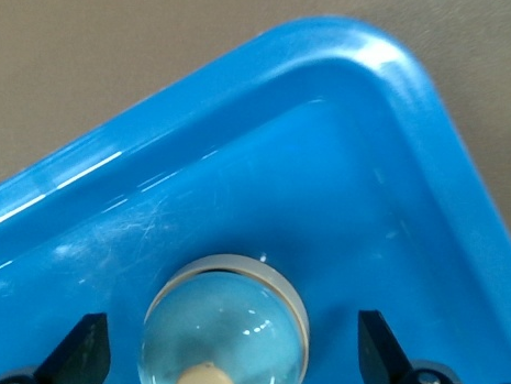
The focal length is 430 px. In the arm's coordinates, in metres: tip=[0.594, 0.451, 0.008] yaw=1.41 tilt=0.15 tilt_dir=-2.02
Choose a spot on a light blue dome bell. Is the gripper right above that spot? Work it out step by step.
Light blue dome bell: pixel (225, 344)
Spot straight below the gripper: (232, 319)
Gap right in the picture: about 0.002 m
Gap up in the picture: about 0.003 m
Picture right, in the arm's axes = (cos(yaw), sin(yaw)) = (cos(1.41), sin(1.41)) = (0.160, 0.987)
Picture up, in the arm's axes = (-sin(yaw), cos(yaw)) = (-0.987, 0.160)
Move = gap right * picture right + gap up * picture up = 0.002 * (0.160, 0.987) + 0.003 * (-0.987, 0.160) = (-0.003, 0.002) m
Goal = tip + move = (0.594, 0.451) + (-0.003, 0.002) = (0.591, 0.453) m
Distance to move = sqrt((-0.003)^2 + 0.002^2) = 0.004 m
Lined up (within 0.02 m)? 0.004 < 0.02, so yes
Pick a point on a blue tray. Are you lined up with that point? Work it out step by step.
Blue tray: pixel (346, 36)
Spot straight below the gripper: (232, 319)
Gap right in the picture: about 0.042 m
Gap up in the picture: about 0.100 m
Picture right, in the arm's axes = (cos(yaw), sin(yaw)) = (cos(1.41), sin(1.41)) = (0.160, 0.987)
Picture up, in the arm's axes = (-sin(yaw), cos(yaw)) = (-0.987, 0.160)
Move = gap right * picture right + gap up * picture up = 0.042 * (0.160, 0.987) + 0.100 * (-0.987, 0.160) = (-0.092, 0.057) m
Goal = tip + move = (0.594, 0.451) + (-0.092, 0.057) = (0.502, 0.508) m
Distance to move = sqrt((-0.092)^2 + 0.057^2) = 0.108 m
Lined up (within 0.02 m)? 0.108 >= 0.02, so no
